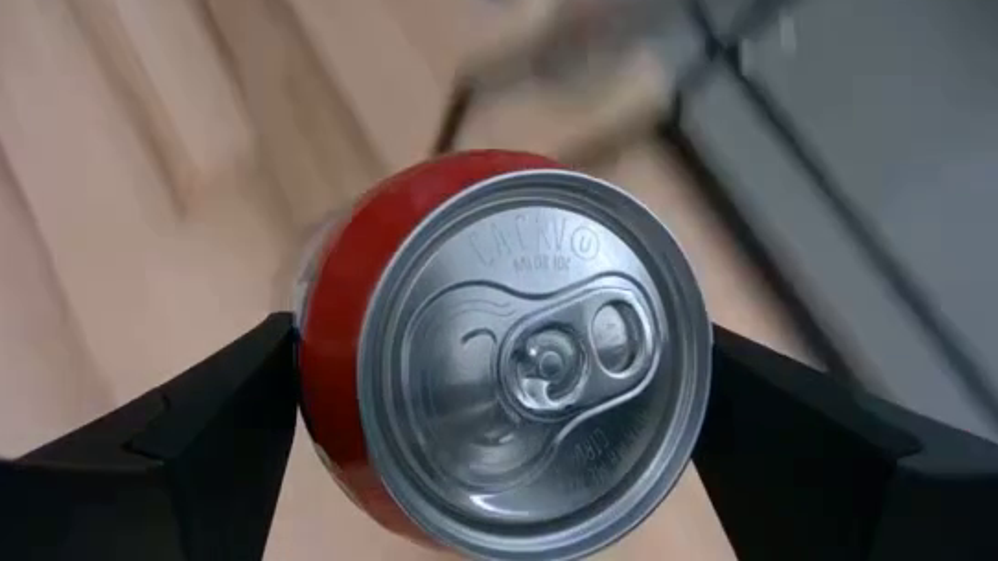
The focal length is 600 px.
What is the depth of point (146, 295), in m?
0.340
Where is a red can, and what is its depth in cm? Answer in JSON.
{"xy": [503, 322], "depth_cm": 8.2}
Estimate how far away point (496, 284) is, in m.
0.082
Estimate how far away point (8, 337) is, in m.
0.320
